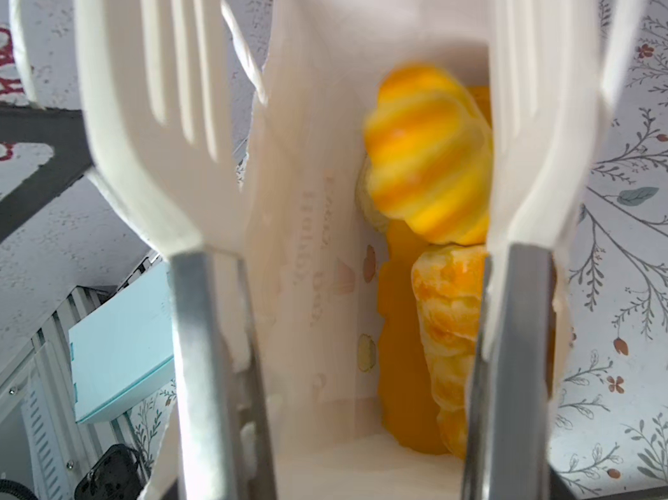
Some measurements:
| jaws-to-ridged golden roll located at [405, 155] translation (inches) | 0.8 to the right, 0.4 up, 5.1 forward |
